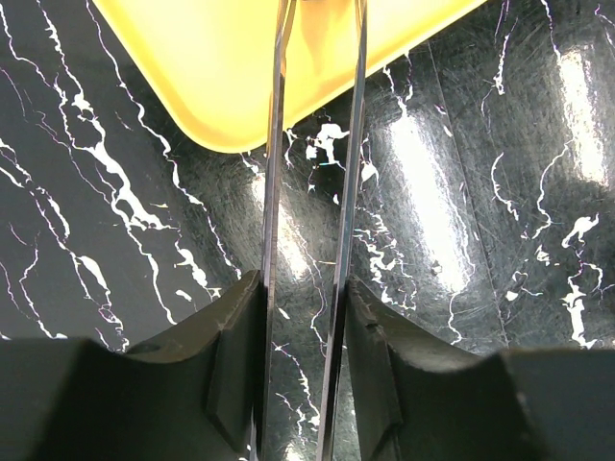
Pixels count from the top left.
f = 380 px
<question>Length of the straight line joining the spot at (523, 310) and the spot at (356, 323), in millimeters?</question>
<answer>~168 mm.</answer>
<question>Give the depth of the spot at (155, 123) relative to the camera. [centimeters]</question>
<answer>~21.5 cm.</answer>
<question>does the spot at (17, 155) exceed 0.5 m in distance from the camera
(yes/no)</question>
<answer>No.</answer>
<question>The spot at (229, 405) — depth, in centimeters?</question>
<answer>~8.7 cm.</answer>
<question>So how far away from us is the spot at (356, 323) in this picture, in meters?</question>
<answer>~0.114 m.</answer>
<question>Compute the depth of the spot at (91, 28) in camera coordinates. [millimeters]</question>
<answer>~201 mm.</answer>
